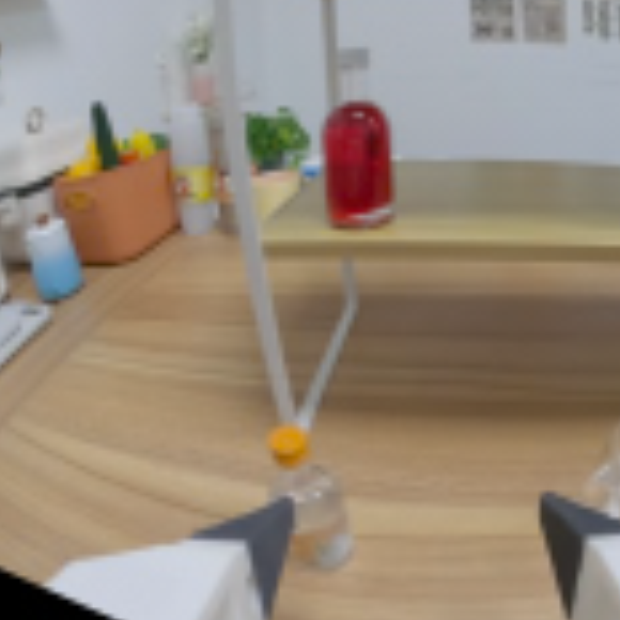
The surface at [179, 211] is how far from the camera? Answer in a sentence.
The surface at [179, 211] lies at roughly 800 mm from the camera.
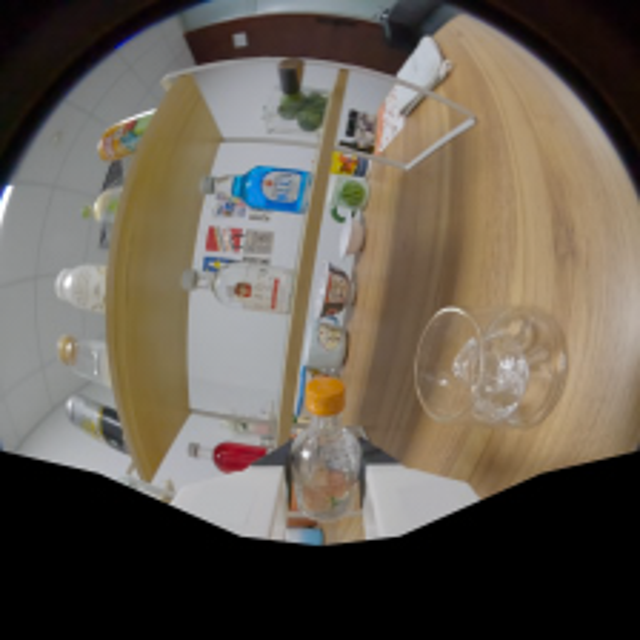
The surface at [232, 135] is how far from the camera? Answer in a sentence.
The surface at [232, 135] lies at roughly 1681 mm from the camera.
